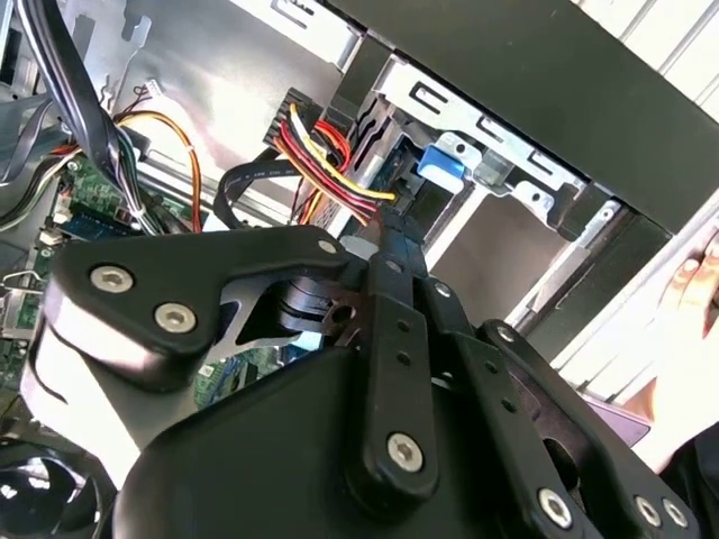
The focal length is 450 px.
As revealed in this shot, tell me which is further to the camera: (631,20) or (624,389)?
(624,389)

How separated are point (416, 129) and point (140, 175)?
22.3cm

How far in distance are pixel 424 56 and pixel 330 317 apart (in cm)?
7.9

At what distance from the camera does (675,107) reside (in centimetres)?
13.9

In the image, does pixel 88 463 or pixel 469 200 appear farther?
pixel 88 463

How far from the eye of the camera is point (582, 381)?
43.2 centimetres

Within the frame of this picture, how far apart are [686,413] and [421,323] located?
1.679 ft

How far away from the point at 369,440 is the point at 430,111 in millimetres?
108

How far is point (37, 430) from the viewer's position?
13.42 inches

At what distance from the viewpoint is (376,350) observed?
0.081 metres

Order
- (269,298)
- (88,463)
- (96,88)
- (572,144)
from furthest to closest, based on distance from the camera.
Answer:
(88,463) → (96,88) → (572,144) → (269,298)

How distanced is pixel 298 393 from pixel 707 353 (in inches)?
16.75

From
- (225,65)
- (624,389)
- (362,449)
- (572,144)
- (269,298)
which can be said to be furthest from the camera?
(624,389)

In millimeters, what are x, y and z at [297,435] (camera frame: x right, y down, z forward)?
(-9, 25, 67)

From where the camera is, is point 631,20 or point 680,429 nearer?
point 631,20

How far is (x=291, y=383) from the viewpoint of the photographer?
0.246 ft

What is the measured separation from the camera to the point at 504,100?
0.442 ft

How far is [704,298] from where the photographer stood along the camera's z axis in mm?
351

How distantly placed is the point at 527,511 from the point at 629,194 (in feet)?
0.419

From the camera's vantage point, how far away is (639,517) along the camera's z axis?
0.075 metres

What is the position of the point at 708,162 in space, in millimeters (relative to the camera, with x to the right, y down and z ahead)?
(118, -35, 148)

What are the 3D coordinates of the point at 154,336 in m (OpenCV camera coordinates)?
(-0.030, 0.010, 0.066)

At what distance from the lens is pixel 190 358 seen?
6.9 centimetres
